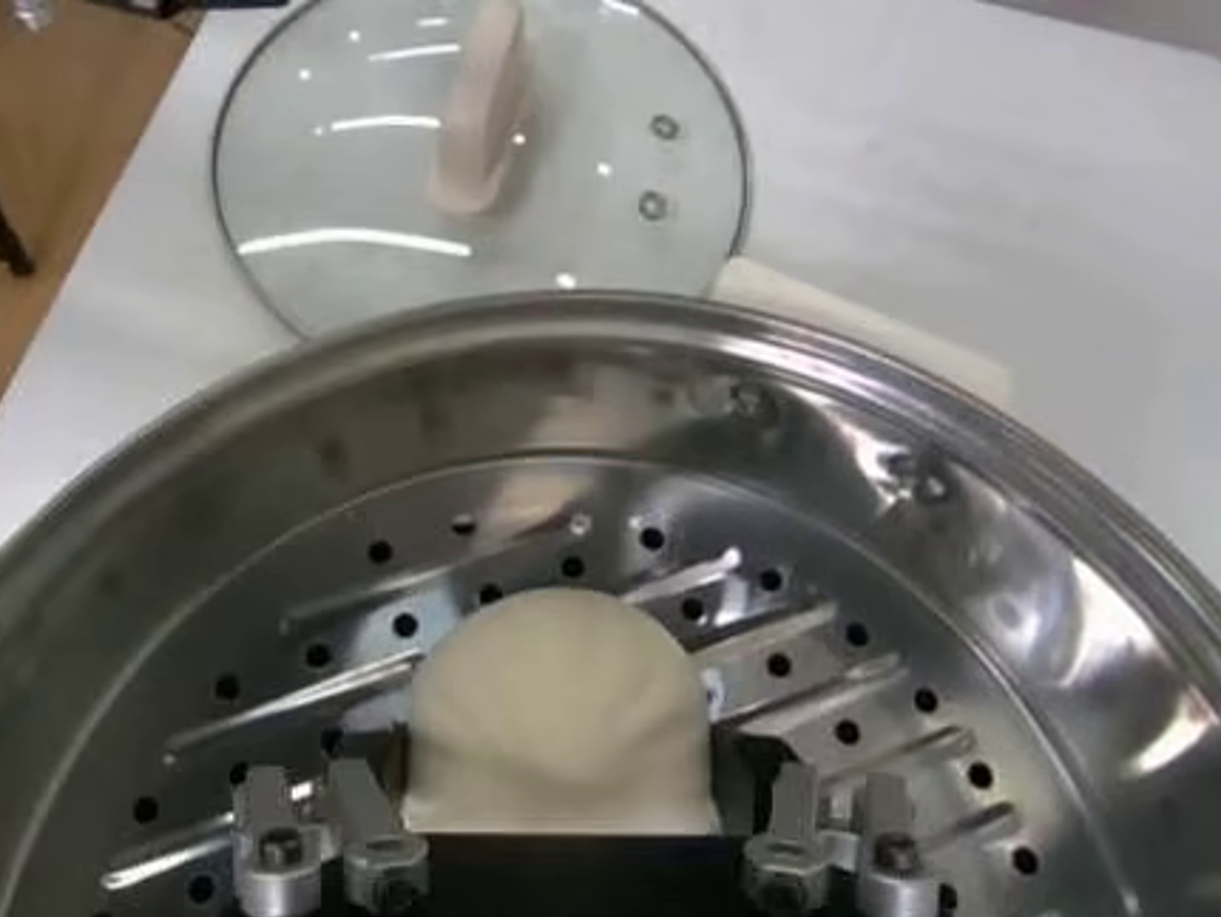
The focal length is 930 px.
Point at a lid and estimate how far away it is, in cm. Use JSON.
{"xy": [611, 211], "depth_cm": 47.1}
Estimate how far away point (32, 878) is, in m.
0.221
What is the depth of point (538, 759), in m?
0.226
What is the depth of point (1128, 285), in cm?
48.6
